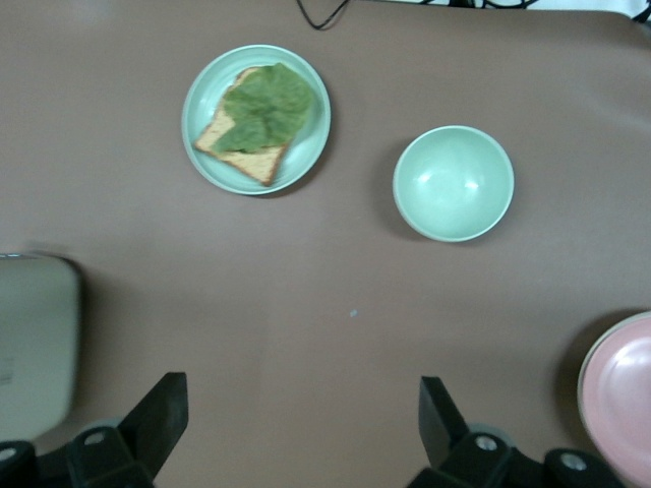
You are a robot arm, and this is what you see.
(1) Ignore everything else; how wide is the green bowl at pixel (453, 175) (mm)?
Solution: 137mm.
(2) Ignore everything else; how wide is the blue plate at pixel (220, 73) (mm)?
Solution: 200mm.
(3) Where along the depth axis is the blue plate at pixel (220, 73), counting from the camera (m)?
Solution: 0.534m.
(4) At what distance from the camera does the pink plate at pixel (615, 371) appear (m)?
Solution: 0.456m.
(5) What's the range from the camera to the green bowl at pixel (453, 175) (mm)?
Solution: 495mm.
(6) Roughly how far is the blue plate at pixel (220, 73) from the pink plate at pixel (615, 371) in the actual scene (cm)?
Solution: 62.1cm.
